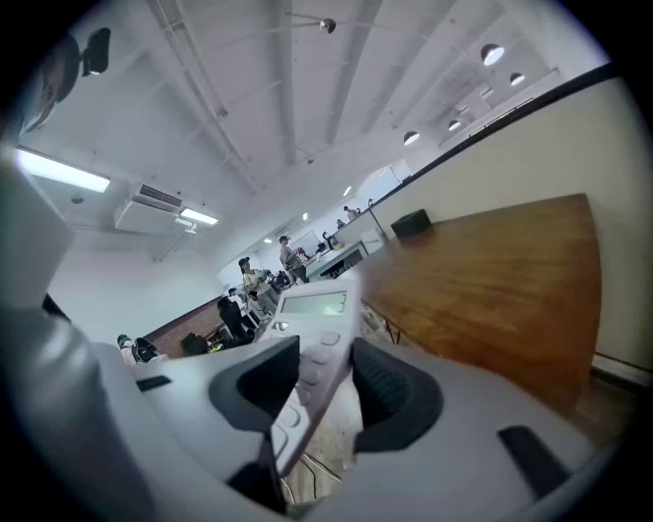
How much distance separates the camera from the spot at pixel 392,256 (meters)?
approx. 0.703 m
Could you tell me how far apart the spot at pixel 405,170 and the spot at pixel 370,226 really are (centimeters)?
approx. 494.6 cm
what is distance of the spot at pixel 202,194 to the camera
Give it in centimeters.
approx. 283.6 cm
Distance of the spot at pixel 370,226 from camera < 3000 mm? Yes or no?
yes
